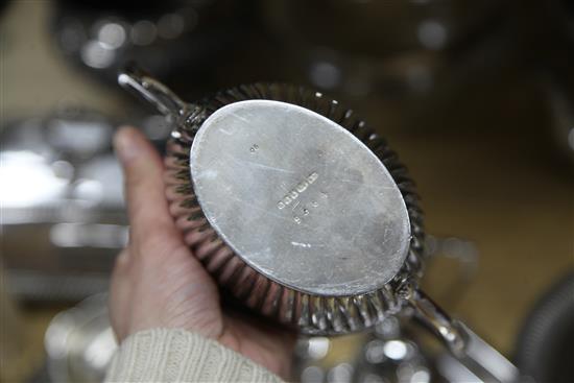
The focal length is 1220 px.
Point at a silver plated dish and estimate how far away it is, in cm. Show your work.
Location: (300, 210)
Edges: (130, 69), (512, 379)
Apparent size = sqrt((512 - 130)^2 + (379 - 69)^2) = 492 px
True size: about 18.9 cm
Depth = focal length * true size / apparent size = 1220 * 18.9 / 492 = 46.9 cm
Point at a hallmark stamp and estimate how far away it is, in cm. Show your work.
Location: (297, 190)
Edges: (278, 208), (317, 173)
Apparent size = sqrt((317 - 278)^2 + (208 - 173)^2) = 52 px
True size: about 2.0 cm
Depth = focal length * true size / apparent size = 1220 * 2.0 / 52 = 46.9 cm
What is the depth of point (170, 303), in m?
0.499
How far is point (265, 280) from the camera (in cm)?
46.3
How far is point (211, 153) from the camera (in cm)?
46.8
